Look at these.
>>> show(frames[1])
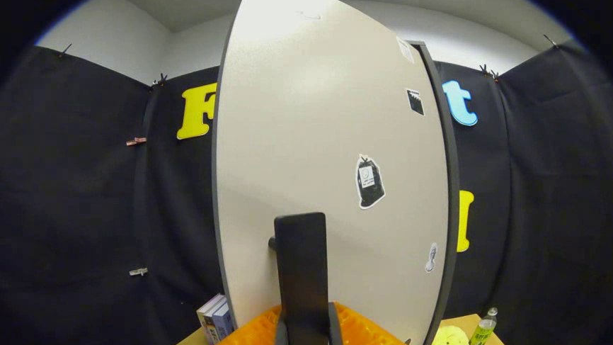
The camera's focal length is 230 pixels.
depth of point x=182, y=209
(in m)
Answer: 0.894 m
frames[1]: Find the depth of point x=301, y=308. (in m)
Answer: 0.104 m
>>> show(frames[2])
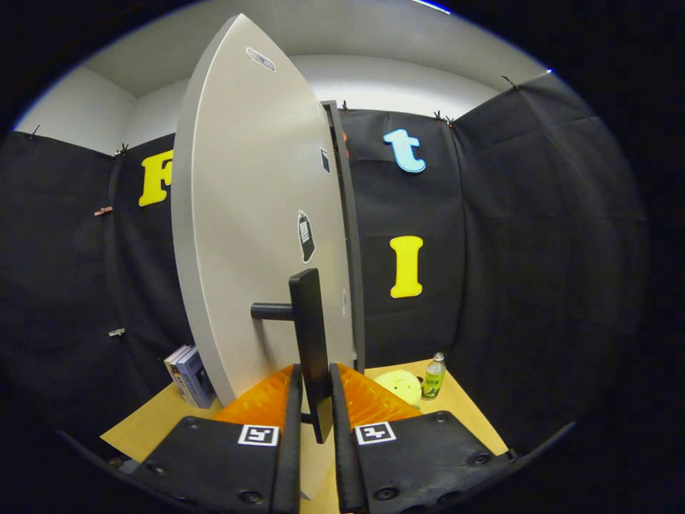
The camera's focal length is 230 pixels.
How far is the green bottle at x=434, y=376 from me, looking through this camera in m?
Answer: 0.550 m
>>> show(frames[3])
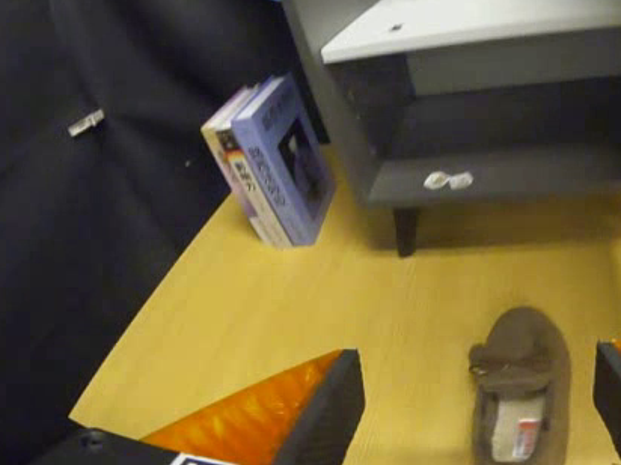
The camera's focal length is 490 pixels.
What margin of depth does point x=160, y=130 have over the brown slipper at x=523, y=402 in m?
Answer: 0.683 m
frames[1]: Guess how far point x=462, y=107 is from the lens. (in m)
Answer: 0.848 m
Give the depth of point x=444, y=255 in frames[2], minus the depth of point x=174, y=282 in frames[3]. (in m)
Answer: 0.202 m
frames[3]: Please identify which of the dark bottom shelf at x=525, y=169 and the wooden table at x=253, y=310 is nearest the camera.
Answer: the dark bottom shelf
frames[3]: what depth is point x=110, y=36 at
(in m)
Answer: 0.965 m
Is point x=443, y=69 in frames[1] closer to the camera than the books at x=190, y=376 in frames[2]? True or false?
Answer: false
